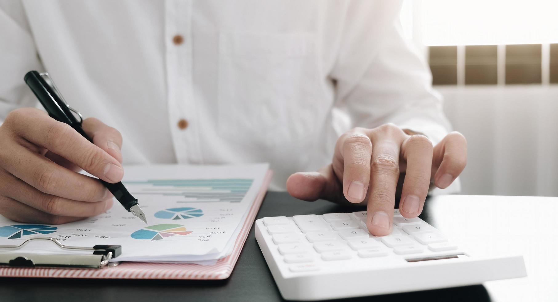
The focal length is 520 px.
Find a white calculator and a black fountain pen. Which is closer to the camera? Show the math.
White calculator: at (369, 256), depth ~ 27.7 cm
Black fountain pen: at (69, 118), depth ~ 37.9 cm
Depths: 27.7 < 37.9
Answer: white calculator
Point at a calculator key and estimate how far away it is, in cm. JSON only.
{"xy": [397, 240], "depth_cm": 29.8}
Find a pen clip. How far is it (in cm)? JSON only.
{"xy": [59, 94], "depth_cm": 38.7}
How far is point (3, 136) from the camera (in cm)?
36.3
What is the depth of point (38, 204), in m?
0.353
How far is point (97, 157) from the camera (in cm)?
34.7
